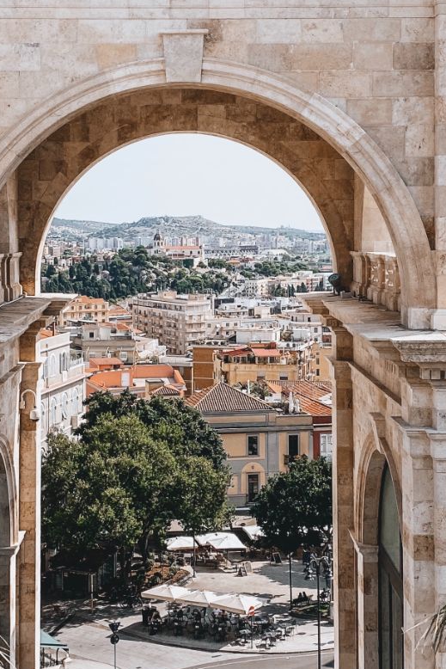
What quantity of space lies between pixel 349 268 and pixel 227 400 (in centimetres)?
5786

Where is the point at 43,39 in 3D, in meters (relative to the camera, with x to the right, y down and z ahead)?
(-2.17, -3.56, 13.67)

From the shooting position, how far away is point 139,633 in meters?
49.5

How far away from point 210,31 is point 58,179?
655 cm

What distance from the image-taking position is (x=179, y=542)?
55.1 metres

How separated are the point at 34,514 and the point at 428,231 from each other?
31.3 feet

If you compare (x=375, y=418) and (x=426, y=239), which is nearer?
(x=426, y=239)

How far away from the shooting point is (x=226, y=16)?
13.8 m

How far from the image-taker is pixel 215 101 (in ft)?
65.0

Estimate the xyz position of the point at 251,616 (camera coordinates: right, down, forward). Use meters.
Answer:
(1.27, 12.70, 51.12)

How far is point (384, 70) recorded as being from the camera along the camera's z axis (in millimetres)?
13868

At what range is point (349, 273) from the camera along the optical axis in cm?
1951

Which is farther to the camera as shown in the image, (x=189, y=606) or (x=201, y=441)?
(x=201, y=441)

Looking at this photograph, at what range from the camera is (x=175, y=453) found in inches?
2159

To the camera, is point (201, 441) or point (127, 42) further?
point (201, 441)

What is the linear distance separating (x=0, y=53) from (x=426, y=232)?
18.2 ft

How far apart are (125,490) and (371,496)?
33029 millimetres

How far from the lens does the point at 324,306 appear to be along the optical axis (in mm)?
19062

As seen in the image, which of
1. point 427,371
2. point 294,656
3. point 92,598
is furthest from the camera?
point 92,598

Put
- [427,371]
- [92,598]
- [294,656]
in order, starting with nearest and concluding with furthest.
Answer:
[427,371] < [294,656] < [92,598]

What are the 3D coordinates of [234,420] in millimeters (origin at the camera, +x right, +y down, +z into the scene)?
(737, 5764, 76634)

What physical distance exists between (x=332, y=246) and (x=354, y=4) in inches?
249

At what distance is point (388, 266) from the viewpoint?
16.2m
